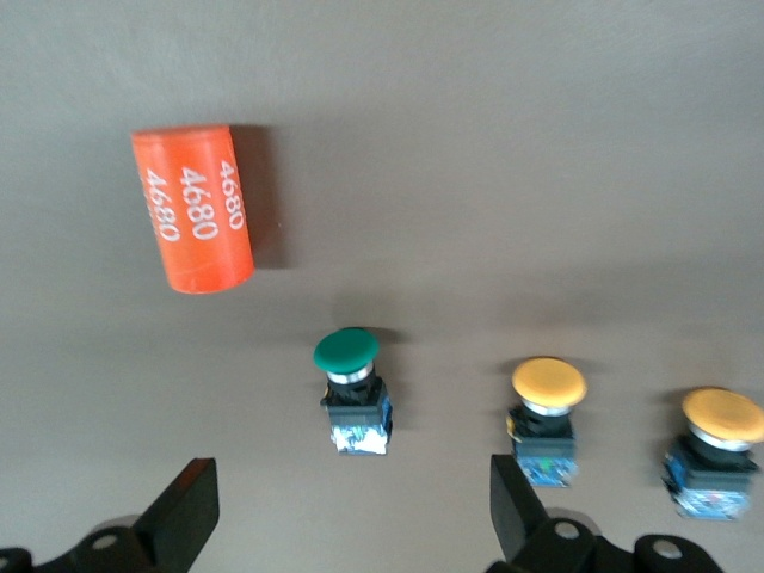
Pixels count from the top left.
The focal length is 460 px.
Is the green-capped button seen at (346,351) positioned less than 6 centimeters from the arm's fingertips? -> no
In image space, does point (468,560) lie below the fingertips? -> yes
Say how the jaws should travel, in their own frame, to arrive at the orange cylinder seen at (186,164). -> 8.3 centimeters to the left, 11.7 centimeters up and 6.1 centimeters forward
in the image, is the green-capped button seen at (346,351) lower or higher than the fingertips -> higher
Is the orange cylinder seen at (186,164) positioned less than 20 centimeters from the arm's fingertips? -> yes
